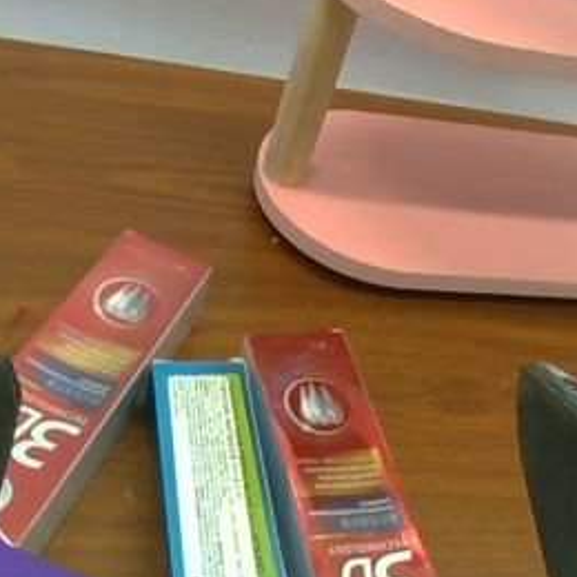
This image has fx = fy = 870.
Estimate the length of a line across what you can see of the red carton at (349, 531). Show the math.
Physical span: about 5.9 cm
Edge pixels: (283, 545), (409, 519)
Span in the image = sqrt((409 - 283)^2 + (545 - 519)^2) = 129 px
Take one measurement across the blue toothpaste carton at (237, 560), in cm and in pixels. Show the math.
Physical span: about 4.6 cm
Edge pixels: (171, 567), (280, 557)
Span in the image = sqrt((280 - 171)^2 + (567 - 557)^2) = 109 px
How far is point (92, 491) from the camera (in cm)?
41.2
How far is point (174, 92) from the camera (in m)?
0.685
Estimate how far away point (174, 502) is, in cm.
37.5
